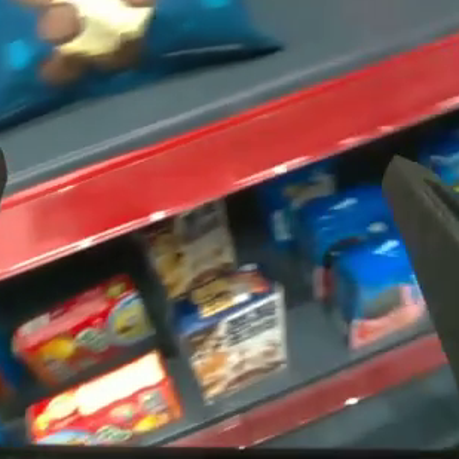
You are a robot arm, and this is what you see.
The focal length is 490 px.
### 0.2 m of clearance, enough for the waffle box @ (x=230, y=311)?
yes

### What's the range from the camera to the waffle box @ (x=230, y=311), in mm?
The waffle box @ (x=230, y=311) appears at a camera distance of 481 mm.

